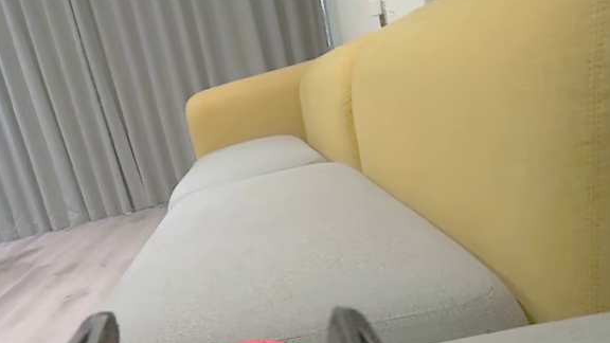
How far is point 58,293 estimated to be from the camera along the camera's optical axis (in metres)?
2.015

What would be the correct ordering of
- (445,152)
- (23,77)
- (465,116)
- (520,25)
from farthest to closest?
(23,77), (445,152), (465,116), (520,25)

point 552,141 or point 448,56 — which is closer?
point 552,141

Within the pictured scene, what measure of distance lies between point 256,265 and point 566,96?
1.307ft

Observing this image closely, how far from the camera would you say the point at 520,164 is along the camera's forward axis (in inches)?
24.71

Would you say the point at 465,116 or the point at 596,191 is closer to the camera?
the point at 596,191

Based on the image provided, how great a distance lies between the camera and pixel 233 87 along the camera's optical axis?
9.422ft

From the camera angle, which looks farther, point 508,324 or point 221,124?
point 221,124

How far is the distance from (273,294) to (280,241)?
0.596 ft

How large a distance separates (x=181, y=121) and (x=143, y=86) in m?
0.336

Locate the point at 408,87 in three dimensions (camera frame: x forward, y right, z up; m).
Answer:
(1.028, 0.178, 0.143)

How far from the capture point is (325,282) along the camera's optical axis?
2.099 ft

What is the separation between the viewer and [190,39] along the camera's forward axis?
3569 mm

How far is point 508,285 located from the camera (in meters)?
0.663

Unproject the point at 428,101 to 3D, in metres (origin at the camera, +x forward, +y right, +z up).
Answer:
(0.921, 0.192, 0.106)

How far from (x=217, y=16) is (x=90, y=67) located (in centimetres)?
89.5

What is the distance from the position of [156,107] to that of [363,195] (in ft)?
9.219

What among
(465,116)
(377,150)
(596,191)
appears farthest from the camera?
(377,150)

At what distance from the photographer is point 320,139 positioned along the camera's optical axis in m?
2.146

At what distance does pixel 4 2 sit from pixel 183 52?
3.934 ft

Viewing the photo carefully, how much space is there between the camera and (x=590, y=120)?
536mm

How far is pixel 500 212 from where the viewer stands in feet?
2.249

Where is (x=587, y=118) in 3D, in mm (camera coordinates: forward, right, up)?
(538, 253, 44)
